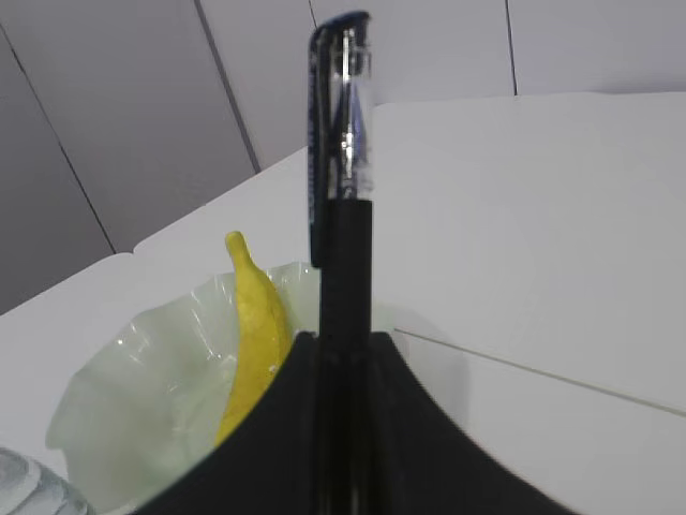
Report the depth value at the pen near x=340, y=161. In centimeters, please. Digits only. 10.6
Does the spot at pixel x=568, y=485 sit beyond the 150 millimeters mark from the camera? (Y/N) Y
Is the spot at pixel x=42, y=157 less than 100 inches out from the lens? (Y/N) Y
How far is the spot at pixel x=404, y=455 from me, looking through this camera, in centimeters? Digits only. 7.2
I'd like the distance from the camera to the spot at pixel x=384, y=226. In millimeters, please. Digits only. 589
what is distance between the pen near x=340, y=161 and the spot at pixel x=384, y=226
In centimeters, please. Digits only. 48.5
